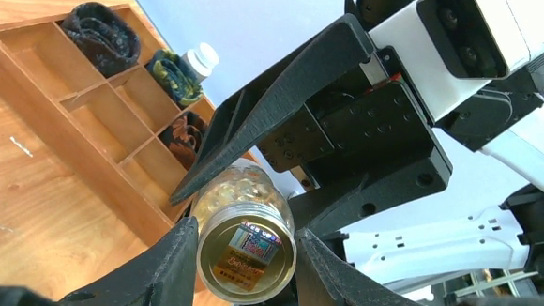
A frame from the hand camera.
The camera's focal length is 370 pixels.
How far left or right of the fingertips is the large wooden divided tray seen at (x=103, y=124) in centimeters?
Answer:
Centering the tool tip on the large wooden divided tray calls for a sideways translation of 18.7 cm to the left.
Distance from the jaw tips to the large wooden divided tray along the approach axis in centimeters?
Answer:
Along the tool axis, the large wooden divided tray sits beyond the tool tip by 26.6 cm.
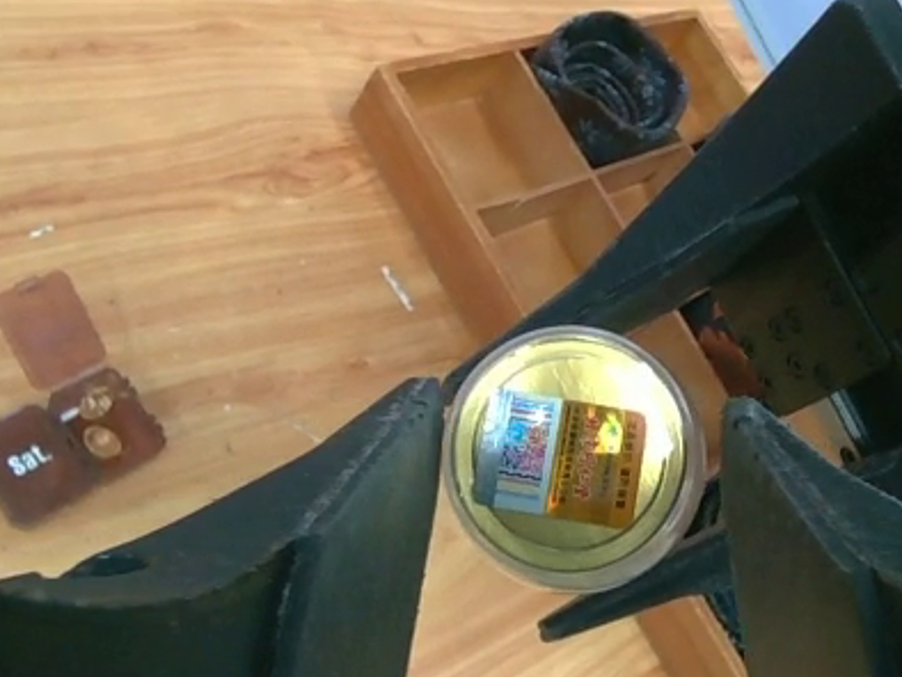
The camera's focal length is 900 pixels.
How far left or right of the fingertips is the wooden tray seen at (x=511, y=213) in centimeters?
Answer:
Centering the tool tip on the wooden tray calls for a sideways translation of 4.3 cm to the left.
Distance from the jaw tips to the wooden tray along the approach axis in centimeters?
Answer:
Along the tool axis, the wooden tray sits beyond the tool tip by 25.3 cm.
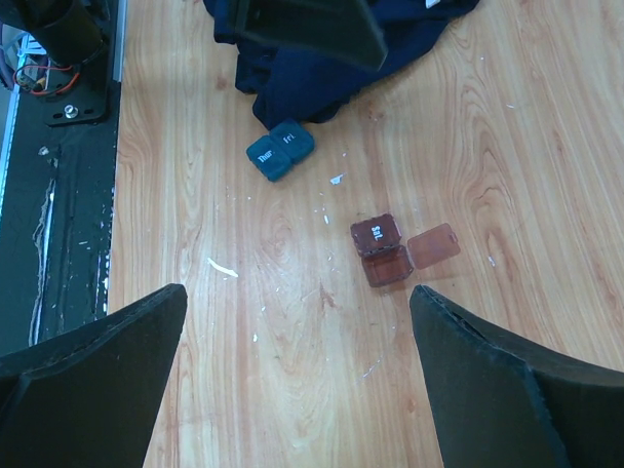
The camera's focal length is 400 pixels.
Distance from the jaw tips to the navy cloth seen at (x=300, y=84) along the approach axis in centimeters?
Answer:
Along the tool axis, the navy cloth sits beyond the tool tip by 26.6 cm.
